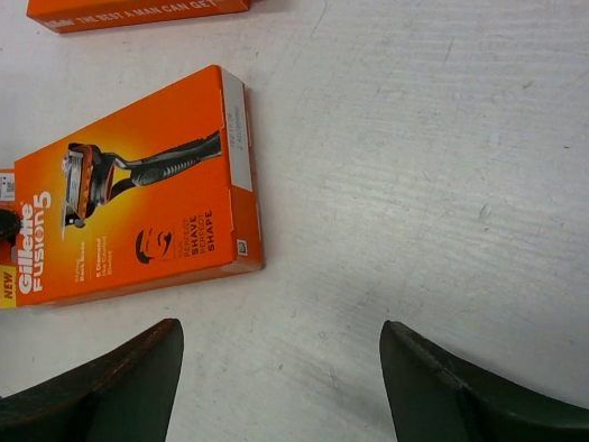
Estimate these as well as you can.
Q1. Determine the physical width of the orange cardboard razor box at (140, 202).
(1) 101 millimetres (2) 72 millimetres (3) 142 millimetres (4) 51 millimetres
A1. 1

